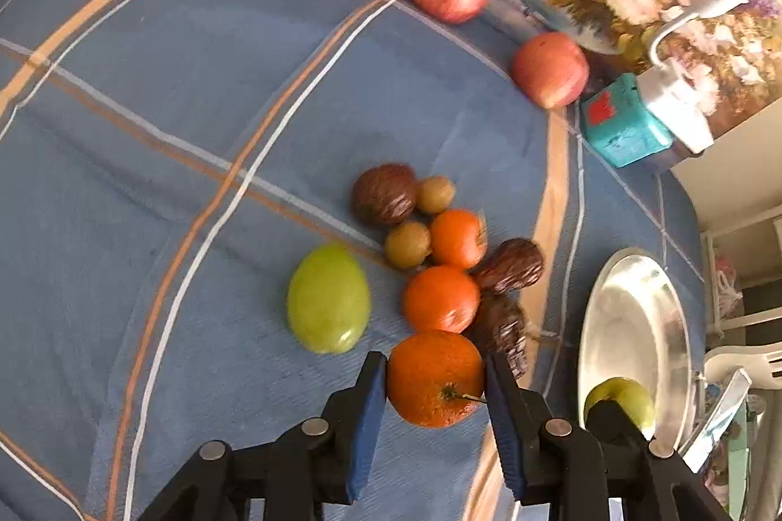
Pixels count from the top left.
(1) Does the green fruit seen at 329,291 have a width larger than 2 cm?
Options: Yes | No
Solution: Yes
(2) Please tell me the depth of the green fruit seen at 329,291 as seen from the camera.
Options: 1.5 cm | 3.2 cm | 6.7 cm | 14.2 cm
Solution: 14.2 cm
